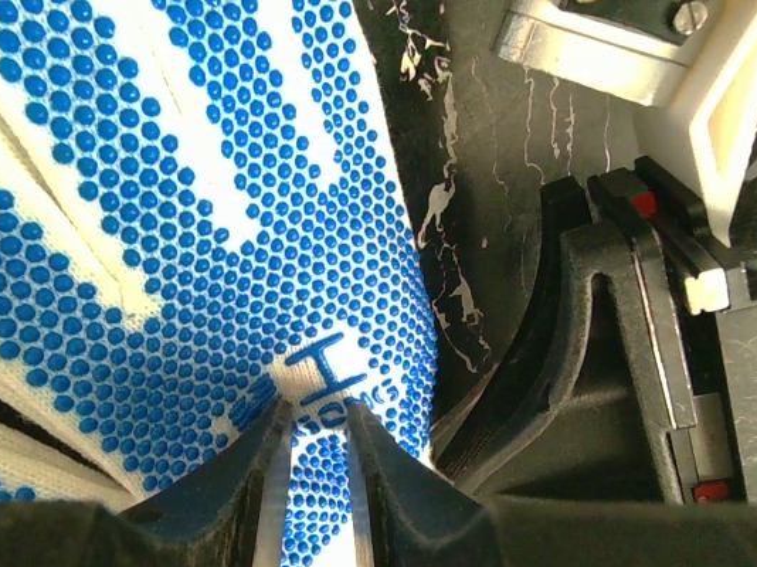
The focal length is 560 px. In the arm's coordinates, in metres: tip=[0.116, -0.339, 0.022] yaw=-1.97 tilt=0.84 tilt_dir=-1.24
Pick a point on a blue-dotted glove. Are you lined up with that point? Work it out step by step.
Blue-dotted glove: at (142, 226)
Going straight down, the gripper lands at: (316, 414)
Gap right in the image ≈ -0.043 m
Gap up in the image ≈ 0.053 m
Image right, in the arm's axes = (cos(yaw), sin(yaw)) = (cos(-1.97), sin(-1.97)) = (-0.389, -0.921)
Image up, in the arm's axes = (-sin(yaw), cos(yaw)) = (0.921, -0.389)
Move = gap right * image right + gap up * image up = -0.043 * (-0.389, -0.921) + 0.053 * (0.921, -0.389) = (0.066, 0.019) m
Target = tip + move = (0.116, -0.339) + (0.066, 0.019) = (0.182, -0.320) m
Length of the move = sqrt(0.066^2 + 0.019^2) = 0.069 m
Lined up (within 0.02 m)? 0.069 >= 0.02, so no
